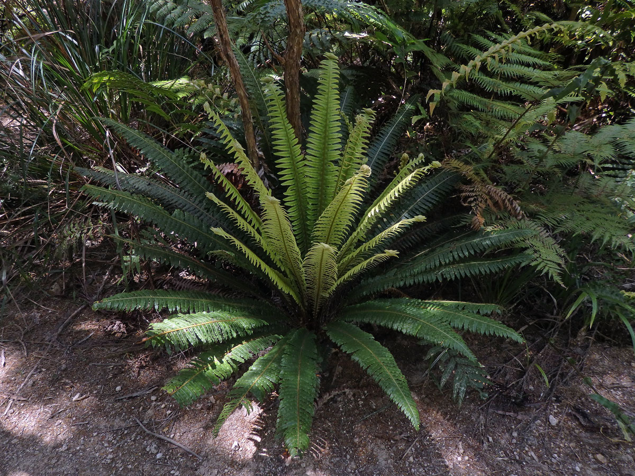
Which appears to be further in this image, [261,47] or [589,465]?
[261,47]

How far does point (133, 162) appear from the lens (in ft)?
8.07

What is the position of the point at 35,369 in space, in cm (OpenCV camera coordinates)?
(-140, 65, 192)

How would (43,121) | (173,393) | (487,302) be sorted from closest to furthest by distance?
(173,393) → (487,302) → (43,121)

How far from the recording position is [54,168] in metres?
2.45

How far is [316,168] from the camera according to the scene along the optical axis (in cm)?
170

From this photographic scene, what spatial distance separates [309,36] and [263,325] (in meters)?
1.82

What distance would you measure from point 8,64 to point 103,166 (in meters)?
0.83

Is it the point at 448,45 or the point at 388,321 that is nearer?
the point at 388,321

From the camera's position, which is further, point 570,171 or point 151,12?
point 151,12

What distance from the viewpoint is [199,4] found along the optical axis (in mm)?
2652

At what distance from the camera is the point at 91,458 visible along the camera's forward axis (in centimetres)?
153

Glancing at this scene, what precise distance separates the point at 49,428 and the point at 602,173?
9.15 ft

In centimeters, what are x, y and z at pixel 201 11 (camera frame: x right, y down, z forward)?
(-77, -151, 258)

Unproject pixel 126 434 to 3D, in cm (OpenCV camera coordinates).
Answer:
(-79, 82, 161)

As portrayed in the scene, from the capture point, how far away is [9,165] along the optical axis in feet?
7.75

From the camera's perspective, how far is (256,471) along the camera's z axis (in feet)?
4.82

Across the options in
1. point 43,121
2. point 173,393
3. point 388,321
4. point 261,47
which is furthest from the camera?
point 261,47

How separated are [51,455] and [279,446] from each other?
36.0 inches

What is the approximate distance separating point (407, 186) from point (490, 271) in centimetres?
54

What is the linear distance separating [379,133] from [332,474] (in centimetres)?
166

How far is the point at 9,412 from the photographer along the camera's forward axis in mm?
1733

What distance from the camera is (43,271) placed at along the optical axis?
2.30 m
